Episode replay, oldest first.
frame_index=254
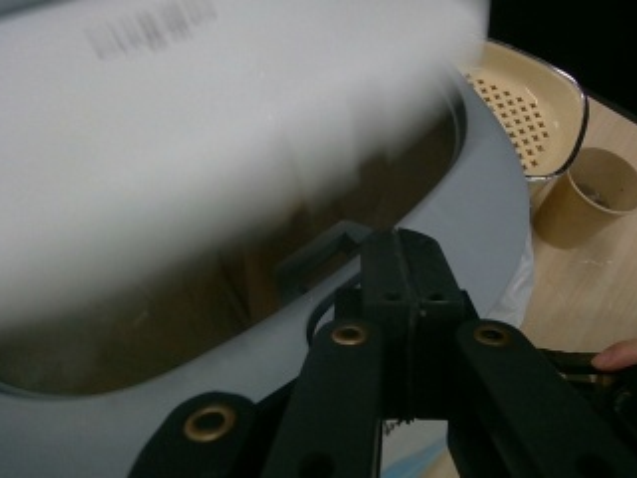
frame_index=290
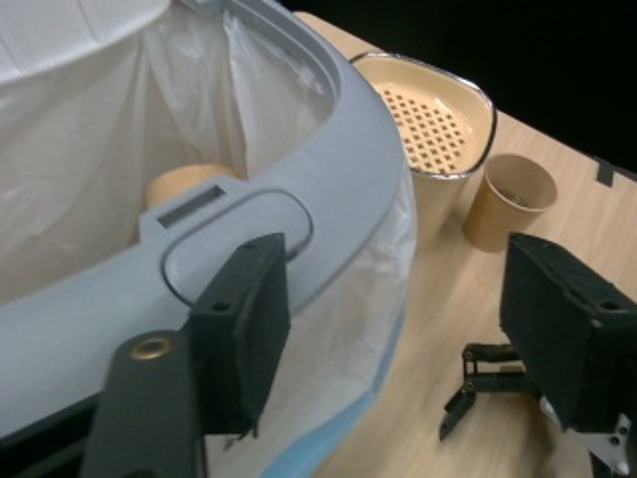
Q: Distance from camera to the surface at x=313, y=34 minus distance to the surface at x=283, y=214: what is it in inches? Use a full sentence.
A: Compared with the surface at x=283, y=214, the surface at x=313, y=34 is farther from the lens by 2.3 in.
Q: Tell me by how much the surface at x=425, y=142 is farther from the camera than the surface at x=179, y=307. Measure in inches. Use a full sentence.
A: The depth gap between the surface at x=179, y=307 and the farther surface at x=425, y=142 is 10.4 in.
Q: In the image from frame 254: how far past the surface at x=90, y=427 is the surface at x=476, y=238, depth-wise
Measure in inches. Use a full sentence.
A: Behind the surface at x=90, y=427, at a greater camera distance, sits the surface at x=476, y=238, by 1.1 in.
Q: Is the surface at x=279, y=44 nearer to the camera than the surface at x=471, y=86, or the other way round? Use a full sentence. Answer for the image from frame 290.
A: In the depth comparison of the surface at x=471, y=86 and the surface at x=279, y=44, the closer one is the surface at x=279, y=44.
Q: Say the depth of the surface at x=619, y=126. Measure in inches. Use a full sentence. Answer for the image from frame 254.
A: The surface at x=619, y=126 has a depth from the camera of 19.7 in.
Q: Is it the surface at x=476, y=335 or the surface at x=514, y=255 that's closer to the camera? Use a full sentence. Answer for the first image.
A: In the depth comparison of the surface at x=476, y=335 and the surface at x=514, y=255, the closer one is the surface at x=476, y=335.
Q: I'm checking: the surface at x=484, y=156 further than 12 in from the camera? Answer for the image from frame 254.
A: No
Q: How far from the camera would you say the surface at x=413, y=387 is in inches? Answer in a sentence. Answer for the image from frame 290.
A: The distance between the camera and the surface at x=413, y=387 comes out to 13.7 in.
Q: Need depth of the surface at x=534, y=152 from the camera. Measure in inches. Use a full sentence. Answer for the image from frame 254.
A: The camera sees the surface at x=534, y=152 at a depth of 13.1 in.
